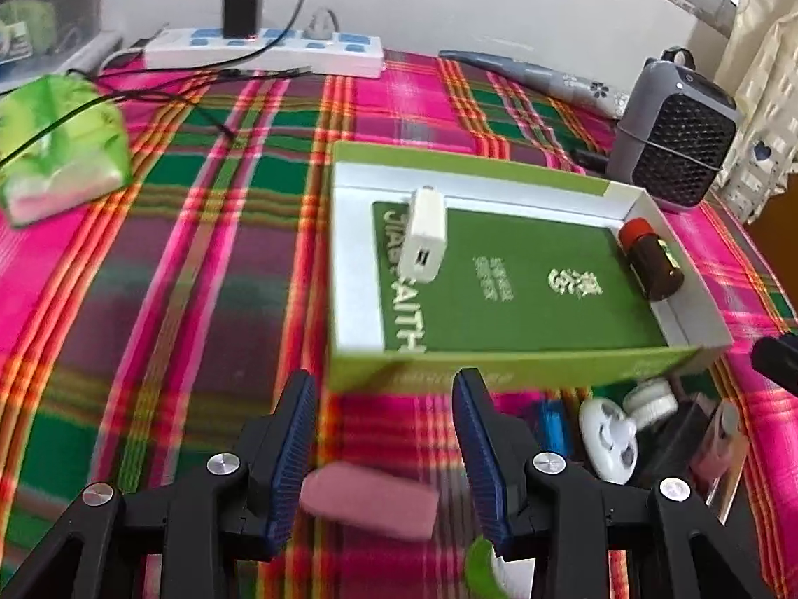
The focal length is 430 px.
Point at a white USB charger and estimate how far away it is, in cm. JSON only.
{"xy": [426, 234], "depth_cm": 20.8}
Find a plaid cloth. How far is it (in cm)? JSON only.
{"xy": [111, 338], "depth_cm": 17.7}
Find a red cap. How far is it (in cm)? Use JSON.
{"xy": [636, 228], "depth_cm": 26.4}
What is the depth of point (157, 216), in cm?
23.4
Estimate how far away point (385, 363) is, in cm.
16.1
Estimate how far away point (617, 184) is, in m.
0.286
